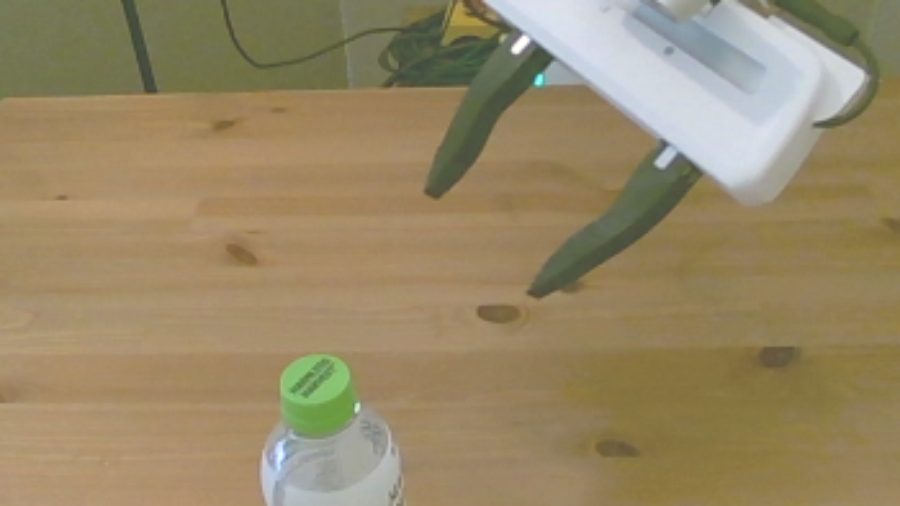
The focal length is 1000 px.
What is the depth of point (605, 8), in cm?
50.5
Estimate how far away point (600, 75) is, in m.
0.494
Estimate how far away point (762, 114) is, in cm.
44.5
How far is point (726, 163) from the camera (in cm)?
44.6
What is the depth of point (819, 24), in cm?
46.0
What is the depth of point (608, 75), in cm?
49.2
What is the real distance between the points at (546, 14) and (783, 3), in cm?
11.8
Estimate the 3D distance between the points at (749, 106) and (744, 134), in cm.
1.4
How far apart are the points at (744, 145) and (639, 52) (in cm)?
7.3
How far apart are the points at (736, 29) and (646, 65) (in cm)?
4.5
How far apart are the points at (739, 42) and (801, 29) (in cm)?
3.0
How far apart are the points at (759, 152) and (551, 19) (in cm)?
13.5
